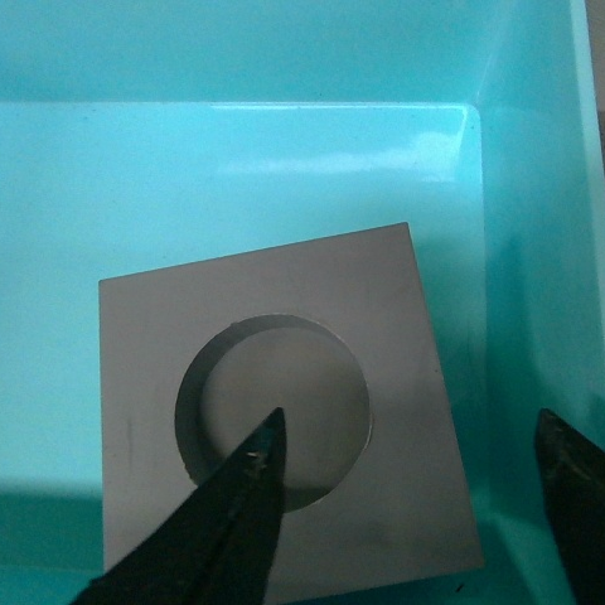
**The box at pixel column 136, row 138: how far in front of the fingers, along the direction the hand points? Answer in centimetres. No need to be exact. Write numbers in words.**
Eighteen centimetres

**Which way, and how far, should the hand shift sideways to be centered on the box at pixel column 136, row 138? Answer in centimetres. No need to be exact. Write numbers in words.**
Left by twelve centimetres

